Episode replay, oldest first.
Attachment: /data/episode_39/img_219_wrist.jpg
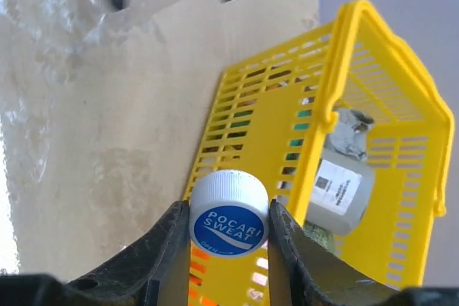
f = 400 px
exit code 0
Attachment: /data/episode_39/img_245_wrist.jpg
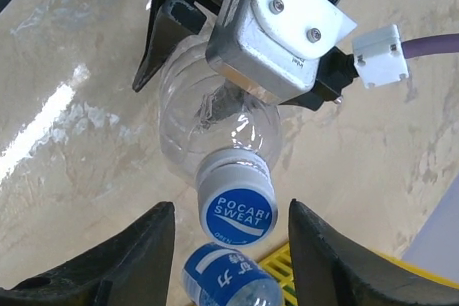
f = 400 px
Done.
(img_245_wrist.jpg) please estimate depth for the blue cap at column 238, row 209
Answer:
14.4 cm
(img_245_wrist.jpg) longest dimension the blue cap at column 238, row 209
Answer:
4.0 cm
